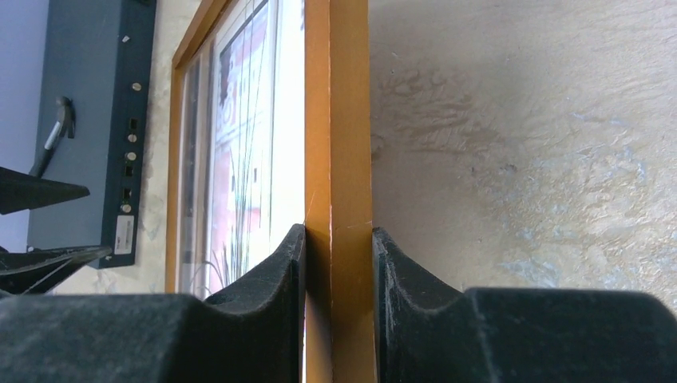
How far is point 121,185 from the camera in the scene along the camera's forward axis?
44.6 cm

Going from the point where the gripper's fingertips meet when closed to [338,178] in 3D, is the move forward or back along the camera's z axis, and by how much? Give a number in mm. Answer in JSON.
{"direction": "back", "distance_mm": 20}

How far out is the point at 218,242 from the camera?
0.251m

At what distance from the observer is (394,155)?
10.20 inches

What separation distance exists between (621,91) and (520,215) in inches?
3.35

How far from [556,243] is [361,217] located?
0.135 m

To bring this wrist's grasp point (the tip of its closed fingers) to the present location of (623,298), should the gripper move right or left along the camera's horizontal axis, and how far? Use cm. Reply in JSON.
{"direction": "right", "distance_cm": 2.9}

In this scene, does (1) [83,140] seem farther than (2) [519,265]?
Yes

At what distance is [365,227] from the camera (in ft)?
0.435

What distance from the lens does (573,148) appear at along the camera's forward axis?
19.7cm

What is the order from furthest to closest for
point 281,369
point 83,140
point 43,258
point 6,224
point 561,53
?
point 6,224, point 83,140, point 43,258, point 561,53, point 281,369

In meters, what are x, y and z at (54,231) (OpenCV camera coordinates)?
(-0.440, 0.052, 0.518)

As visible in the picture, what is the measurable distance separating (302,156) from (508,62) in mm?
153

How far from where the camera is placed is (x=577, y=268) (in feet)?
0.631

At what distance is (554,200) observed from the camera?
0.200m

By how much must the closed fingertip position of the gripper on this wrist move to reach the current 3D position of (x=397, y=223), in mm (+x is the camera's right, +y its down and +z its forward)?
(40, 4, 105)

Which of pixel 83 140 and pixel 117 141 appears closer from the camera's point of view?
pixel 117 141

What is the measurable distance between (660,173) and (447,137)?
0.375 feet

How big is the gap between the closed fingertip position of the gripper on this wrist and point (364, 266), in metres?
0.024

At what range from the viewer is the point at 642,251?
0.582ft

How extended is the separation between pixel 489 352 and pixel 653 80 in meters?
0.221

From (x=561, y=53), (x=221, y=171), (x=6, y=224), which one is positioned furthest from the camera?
(x=6, y=224)

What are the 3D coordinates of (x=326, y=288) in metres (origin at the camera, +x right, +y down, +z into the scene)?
(-0.006, 0.032, 0.124)

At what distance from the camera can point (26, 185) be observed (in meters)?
0.334

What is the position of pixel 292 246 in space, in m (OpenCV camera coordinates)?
(-0.017, 0.016, 0.114)

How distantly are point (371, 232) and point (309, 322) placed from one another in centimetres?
4.1

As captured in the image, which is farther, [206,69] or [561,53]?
[206,69]
